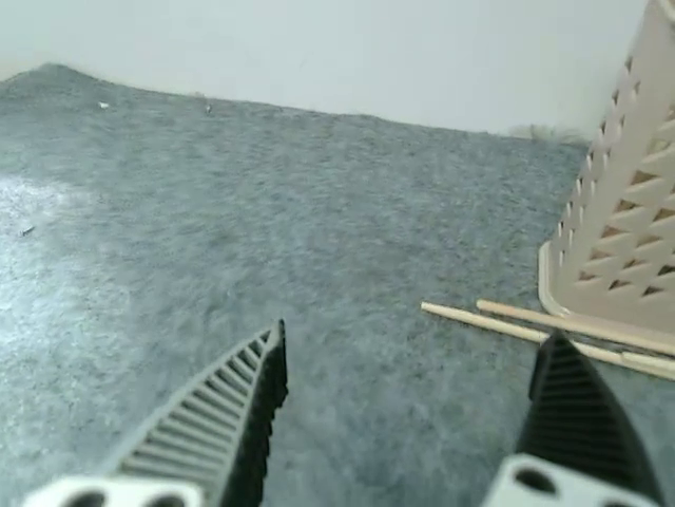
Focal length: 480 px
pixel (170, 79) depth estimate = 44.9 cm
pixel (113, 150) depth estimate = 32.9 cm
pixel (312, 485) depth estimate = 18.3 cm
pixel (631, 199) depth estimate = 19.8 cm
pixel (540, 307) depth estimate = 24.1 cm
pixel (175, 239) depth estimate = 27.0 cm
